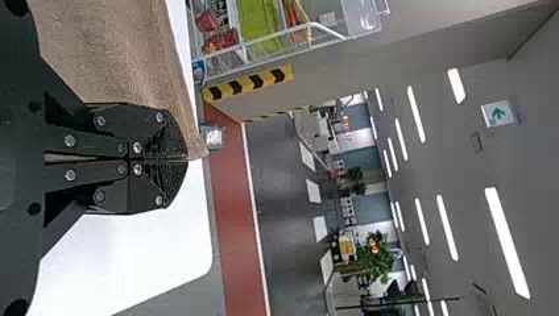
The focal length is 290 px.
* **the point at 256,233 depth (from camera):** 304.0 centimetres
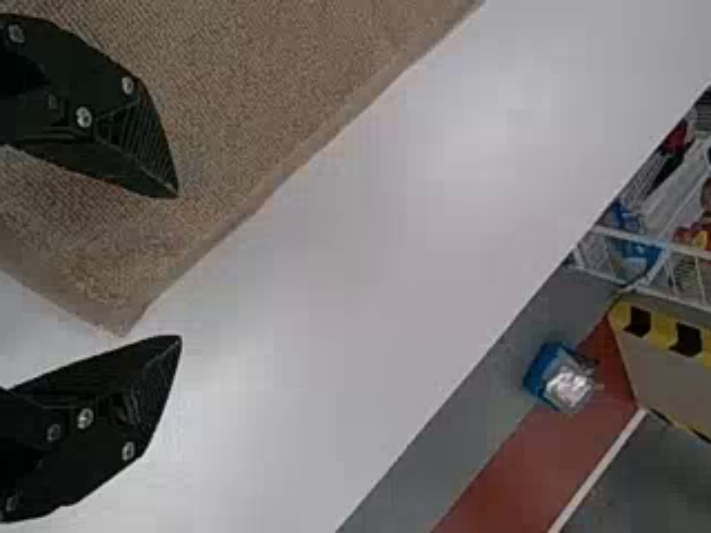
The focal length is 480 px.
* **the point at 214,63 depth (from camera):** 20.6 centimetres
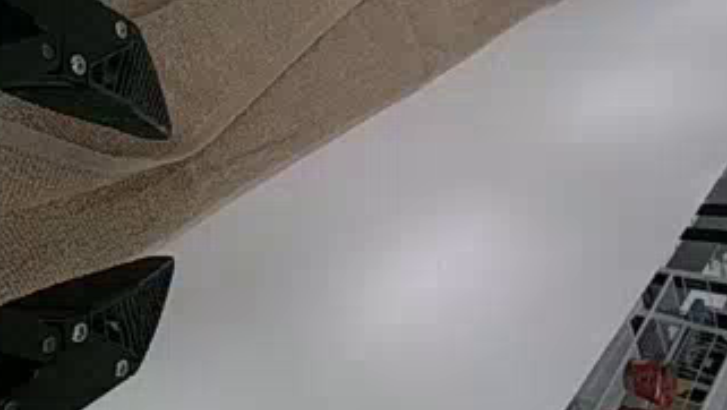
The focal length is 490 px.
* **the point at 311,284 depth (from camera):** 32.3 centimetres
